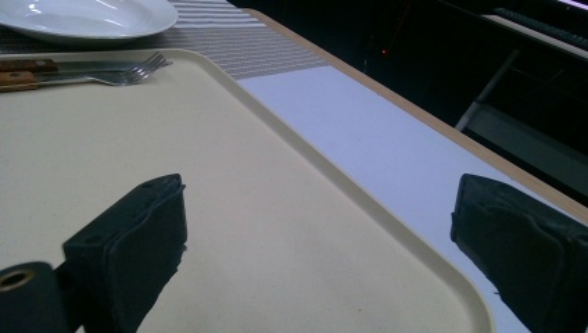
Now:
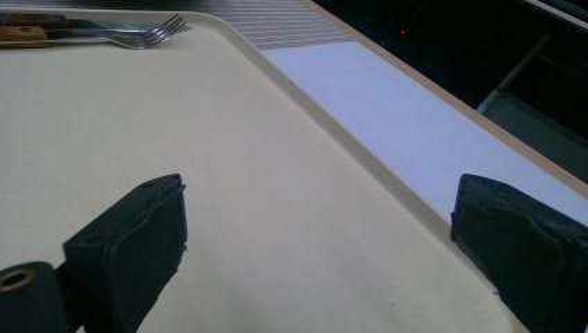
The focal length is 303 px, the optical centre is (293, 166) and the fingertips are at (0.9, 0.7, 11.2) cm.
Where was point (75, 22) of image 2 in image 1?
[61, 65]
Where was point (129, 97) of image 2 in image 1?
[112, 131]
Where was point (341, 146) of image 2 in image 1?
[314, 165]
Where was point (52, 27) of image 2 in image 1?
[39, 70]
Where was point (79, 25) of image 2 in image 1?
[65, 67]
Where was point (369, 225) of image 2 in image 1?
[342, 237]
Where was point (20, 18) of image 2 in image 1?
[10, 65]
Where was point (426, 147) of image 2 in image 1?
[397, 164]
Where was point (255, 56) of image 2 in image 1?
[232, 85]
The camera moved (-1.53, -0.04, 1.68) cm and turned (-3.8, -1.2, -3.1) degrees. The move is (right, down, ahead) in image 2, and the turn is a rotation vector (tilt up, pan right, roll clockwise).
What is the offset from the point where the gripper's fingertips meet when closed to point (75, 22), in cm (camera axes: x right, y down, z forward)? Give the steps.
Match in image 1: (61, 65)
Lens distortion: small
Without the rotation = (61, 65) rotated by (3.8, 1.2, 3.1) degrees = (71, 31)
Parallax in y = 31 - 22 = 9 px, too small to triangulate
Depth: about 24.4 cm
Right of the camera: about -17.8 cm
Down from the camera: about -11.7 cm
Offset = (right, down, depth) - fingertips = (-17.8, -11.7, 24.4) - (0.9, 0.7, 11.2) = (-18.7, -12.4, 13.2) cm
Between the fingers? no
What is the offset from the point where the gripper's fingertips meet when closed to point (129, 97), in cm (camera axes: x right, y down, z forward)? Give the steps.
Match in image 1: (112, 131)
Lens distortion: small
Without the rotation = (112, 131) rotated by (3.8, 1.2, 3.1) degrees = (121, 101)
Parallax in x = 121 - 129 = -8 px, too small to triangulate
Depth: about 21.2 cm
Right of the camera = (x - centre x) * depth / focal length = (129 - 293) * 21.2 / 303 = -11.5 cm
Down from the camera = (y - centre y) * depth / focal length = (97 - 166) * 21.2 / 303 = -4.8 cm
Offset = (right, down, depth) - fingertips = (-11.5, -4.8, 21.2) - (0.9, 0.7, 11.2) = (-12.4, -5.5, 10.0) cm
Between the fingers? no
